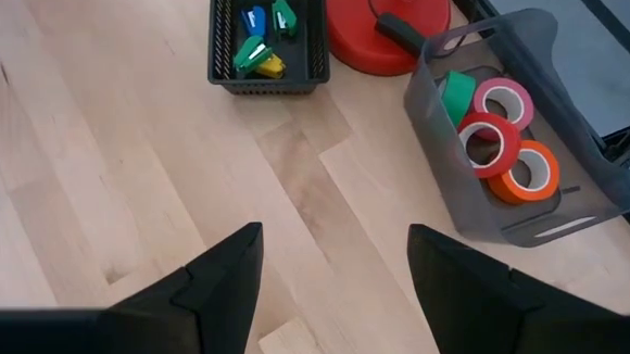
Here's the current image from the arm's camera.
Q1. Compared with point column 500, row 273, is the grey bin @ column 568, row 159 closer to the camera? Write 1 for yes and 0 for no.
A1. 0

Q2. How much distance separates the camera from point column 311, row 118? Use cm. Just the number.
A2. 38

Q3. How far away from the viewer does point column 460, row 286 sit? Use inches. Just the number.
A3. 3

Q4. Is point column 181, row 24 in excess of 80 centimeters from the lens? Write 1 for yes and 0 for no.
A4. 0

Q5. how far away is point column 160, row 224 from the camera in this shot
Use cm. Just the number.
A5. 34

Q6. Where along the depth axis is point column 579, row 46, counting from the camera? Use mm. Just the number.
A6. 419

